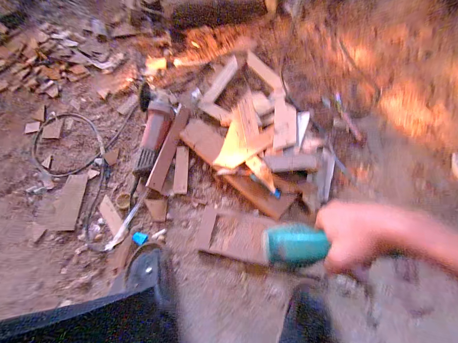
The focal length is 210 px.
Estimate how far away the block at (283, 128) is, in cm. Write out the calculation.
Opposite edges: (282, 99), (281, 149)
True span ≈ 12.6 cm
Span in pixels = √((282 − 281)² + (149 − 99)²) = 50 px
Distance = focal length × true span ÷ span in pixels = 210 × 12.6 ÷ 50 = 52.9 cm
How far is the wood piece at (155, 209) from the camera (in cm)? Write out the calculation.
Opposite edges: (156, 199), (156, 221)
True span ≈ 5.9 cm
Span in pixels = 221 − 199 = 22 px
Distance = focal length × true span ÷ span in pixels = 210 × 5.9 ÷ 22 = 56.3 cm
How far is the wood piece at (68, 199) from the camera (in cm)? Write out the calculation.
Opposite edges: (76, 175), (60, 231)
True span ≈ 15.7 cm
Span in pixels = √((76 − 60)² + (231 − 175)²) = 58 px
Distance = focal length × true span ÷ span in pixels = 210 × 15.7 ÷ 58 = 56.8 cm
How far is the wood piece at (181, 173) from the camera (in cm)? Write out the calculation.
Opposite edges: (182, 146), (179, 194)
True span ≈ 13.5 cm
Span in pixels = √((182 − 179)² + (194 − 146)²) = 48 px
Distance = focal length × true span ÷ span in pixels = 210 × 13.5 ÷ 48 = 59.1 cm
